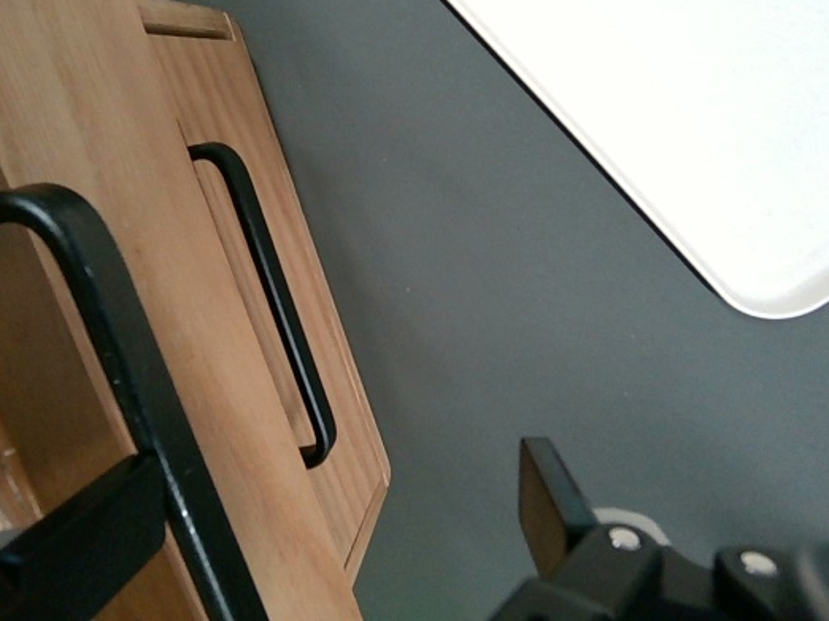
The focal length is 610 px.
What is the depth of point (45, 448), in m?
0.143
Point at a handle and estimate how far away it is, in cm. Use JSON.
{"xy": [216, 153], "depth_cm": 28.0}
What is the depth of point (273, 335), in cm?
31.9
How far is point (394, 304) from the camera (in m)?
0.420
